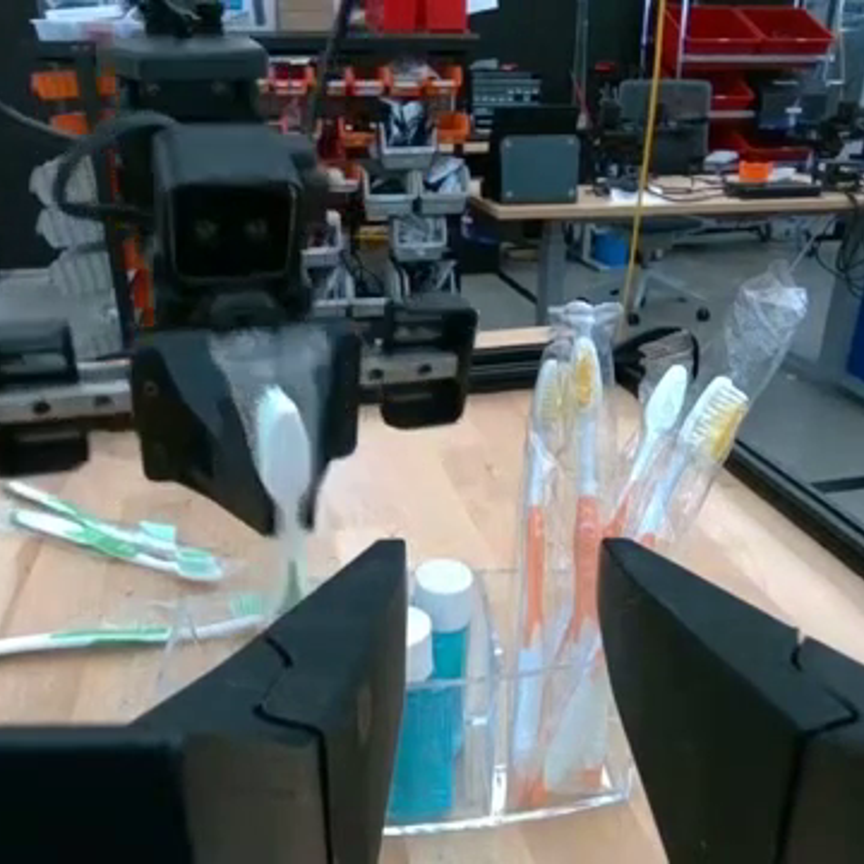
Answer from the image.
> need to line up on the small blue bottle located at column 426, row 747, how much each way
[A] left by 12 millimeters, down by 158 millimeters [B] left by 12 millimeters, up by 158 millimeters
A
> Before approaching the white cap located at column 447, row 579, how far must I move horizontally and vertically to be lined up?
[A] left by 4 millimeters, down by 104 millimeters [B] left by 4 millimeters, up by 104 millimeters
A
> is the gripper right of the toothbrush located at column 282, row 428
[A] Yes [B] No
A
> 400 millimeters forward along the gripper axis — would that still leave it short of the white cap located at column 447, row 579?
[A] No [B] Yes
A
> Determine the axial distance between the fingertips and the toothbrush located at column 282, row 428.
[A] 103 millimeters [B] 213 millimeters
A
> How far forward is the small blue bottle located at column 426, row 747, measured from the fingertips along where the gripper points?
[A] 81 millimeters [B] 137 millimeters
B
